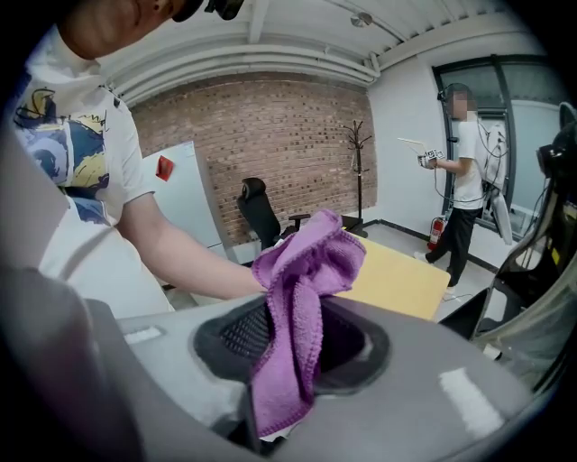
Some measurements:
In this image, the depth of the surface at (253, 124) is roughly 1298 mm.
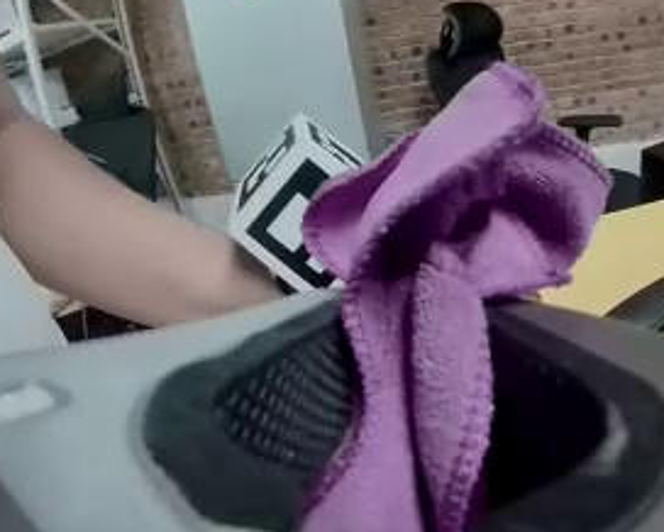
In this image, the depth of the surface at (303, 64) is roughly 977 mm.
